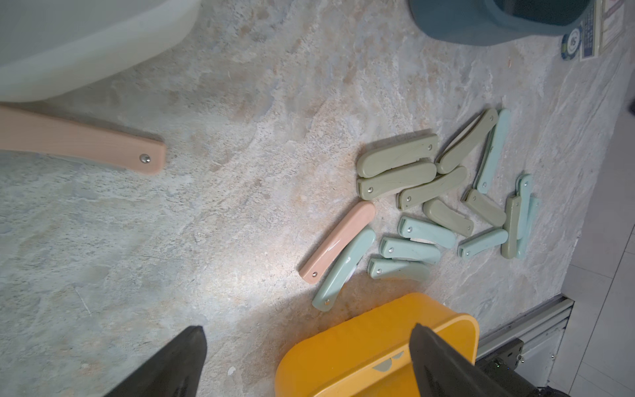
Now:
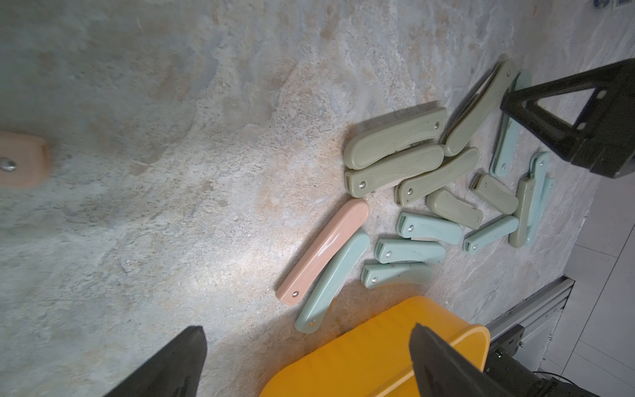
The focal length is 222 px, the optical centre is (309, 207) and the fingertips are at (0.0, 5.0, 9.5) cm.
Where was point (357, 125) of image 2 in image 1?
[367, 145]
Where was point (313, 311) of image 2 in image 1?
[327, 292]
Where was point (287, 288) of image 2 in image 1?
[308, 269]
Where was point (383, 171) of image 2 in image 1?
[386, 180]
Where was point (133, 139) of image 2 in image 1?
[215, 147]
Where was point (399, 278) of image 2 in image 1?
[400, 272]
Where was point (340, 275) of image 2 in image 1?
[350, 264]
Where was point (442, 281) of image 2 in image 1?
[439, 282]
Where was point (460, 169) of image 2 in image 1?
[450, 183]
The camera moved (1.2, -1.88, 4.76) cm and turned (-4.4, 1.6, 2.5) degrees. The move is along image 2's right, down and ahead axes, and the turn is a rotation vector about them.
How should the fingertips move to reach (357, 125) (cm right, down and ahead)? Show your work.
Same point in image 1: (367, 145)
Lens distortion: small
With the camera's turn undone = (367, 145) rotated by (4.4, -1.6, -2.5) degrees = (359, 124)
Disparity in x = 359 − 357 = 2 px, too small to triangulate
Depth by eye ≈ 16.2 cm
Right of the camera ≈ 3.5 cm
Down from the camera ≈ -5.6 cm
From the fingertips = (right, down, depth) − fingertips = (3.5, -5.6, 16.2) − (0.0, 5.0, 9.5) = (3.5, -10.6, 6.7) cm
Between the fingers? no
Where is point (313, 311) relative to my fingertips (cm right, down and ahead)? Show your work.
Same point in image 1: (327, 292)
Lens distortion: small
With the camera's turn undone = (327, 292) rotated by (4.4, -1.6, -2.5) degrees = (324, 272)
Disparity in y = 272 − 311 = -39 px
Pixels from centre = 272 − 207 = 65 px
Depth = (focal length × move down − pixels from centre × move ahead) ÷ disparity = (222 × (-1.88) − 65 × 4.76) ÷ (-39) = (-417.36 − 309.4) ÷ (-39) = -726.76 ÷ (-39) = 18.6 cm
Right of the camera ≈ 0.3 cm
Down from the camera ≈ 8.2 cm
From the fingertips = (right, down, depth) − fingertips = (0.3, 8.2, 18.6) − (0.0, 5.0, 9.5) = (0.3, 3.2, 9.1) cm
Between the fingers? no
